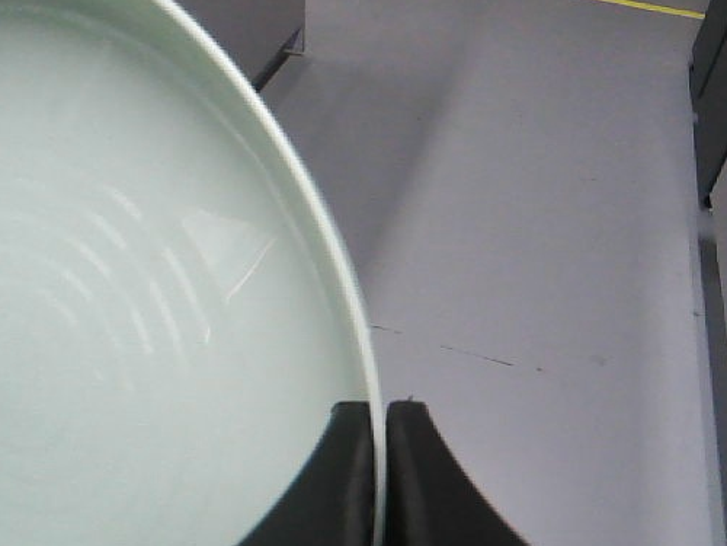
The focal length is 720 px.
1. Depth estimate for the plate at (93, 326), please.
About 0.15 meters.
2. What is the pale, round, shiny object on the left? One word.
Plate
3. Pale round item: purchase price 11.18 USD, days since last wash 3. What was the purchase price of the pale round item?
11.18 USD
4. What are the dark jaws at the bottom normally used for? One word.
Gripping
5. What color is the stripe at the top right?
Yellow
